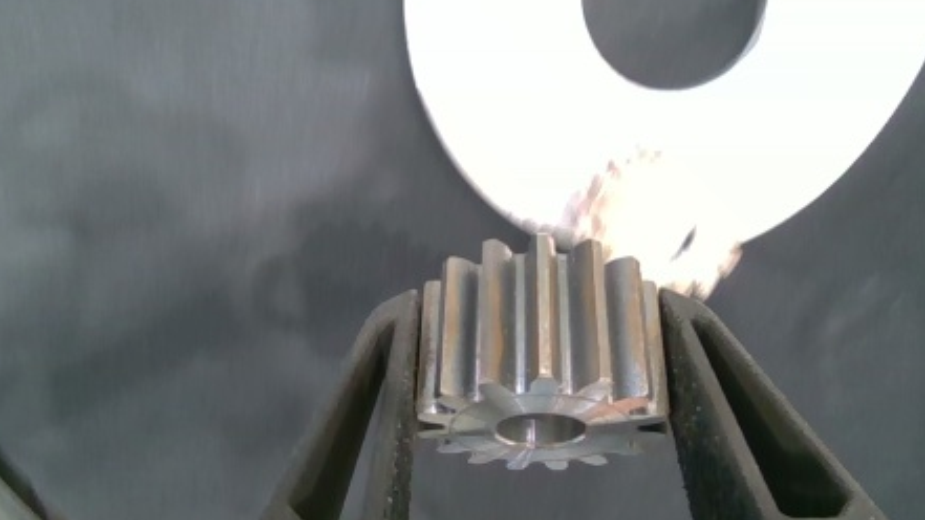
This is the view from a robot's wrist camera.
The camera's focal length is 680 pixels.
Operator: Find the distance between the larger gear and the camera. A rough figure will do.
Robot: 99 mm
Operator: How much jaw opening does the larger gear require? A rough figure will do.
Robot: 38 mm
